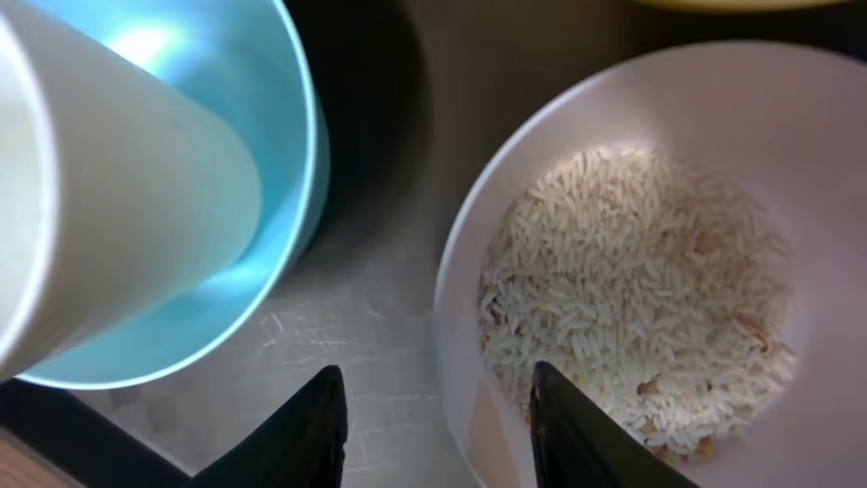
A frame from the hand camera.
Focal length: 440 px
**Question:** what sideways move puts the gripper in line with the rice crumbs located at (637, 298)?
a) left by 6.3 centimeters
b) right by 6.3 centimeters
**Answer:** b)

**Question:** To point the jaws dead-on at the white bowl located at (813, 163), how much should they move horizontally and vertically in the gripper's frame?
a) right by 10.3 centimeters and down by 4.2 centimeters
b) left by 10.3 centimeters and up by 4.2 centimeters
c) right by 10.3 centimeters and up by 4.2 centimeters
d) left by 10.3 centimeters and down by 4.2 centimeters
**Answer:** c)

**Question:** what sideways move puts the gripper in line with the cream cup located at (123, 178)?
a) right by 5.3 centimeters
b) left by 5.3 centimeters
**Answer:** b)

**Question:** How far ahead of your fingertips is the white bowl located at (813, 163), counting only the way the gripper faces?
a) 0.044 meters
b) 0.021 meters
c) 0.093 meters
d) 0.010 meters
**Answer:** a)

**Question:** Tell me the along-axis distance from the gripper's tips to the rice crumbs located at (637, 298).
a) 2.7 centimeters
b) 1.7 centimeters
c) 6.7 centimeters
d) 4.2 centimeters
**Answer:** d)

